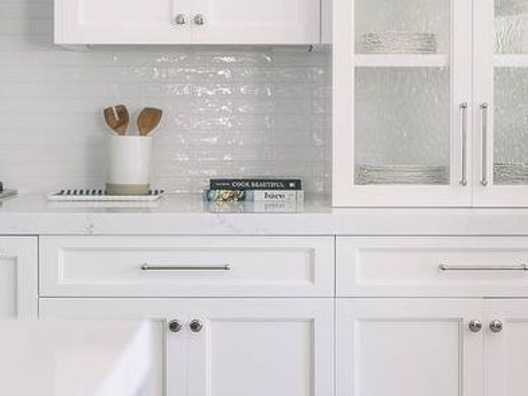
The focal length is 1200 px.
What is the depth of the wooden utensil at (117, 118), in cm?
339.4
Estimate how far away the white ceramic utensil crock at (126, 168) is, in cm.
330.7
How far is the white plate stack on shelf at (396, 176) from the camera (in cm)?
296.1
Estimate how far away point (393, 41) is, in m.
2.945
